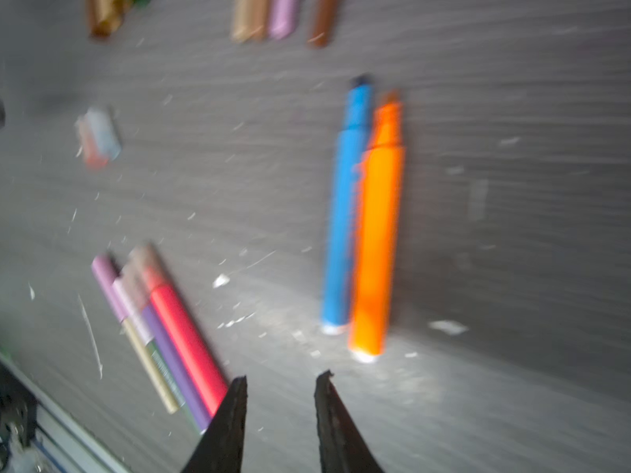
Which has the larger depth value, the point at (x=6, y=245) or the point at (x=581, y=414)? Answer: point at (x=6, y=245)
If you stretched a string from the point at (x=325, y=143) straight to the point at (x=0, y=222), how long would it be? I need it in meters. Leave out the unit. Answer: 0.428
Need depth of the point at (x=325, y=143) from the camera. I need it in meters. Leave out the unit. Answer: 0.151
Which is further into the scene, the point at (x=0, y=222) or the point at (x=457, y=37)? Answer: point at (x=0, y=222)
Give me the depth of the point at (x=223, y=34). I need it in meters. Leave out the unit. Answer: 0.168
How far away does the point at (x=251, y=134) sit from the point where this was shot? I need it in meters. Leave out the unit. Answer: 0.165
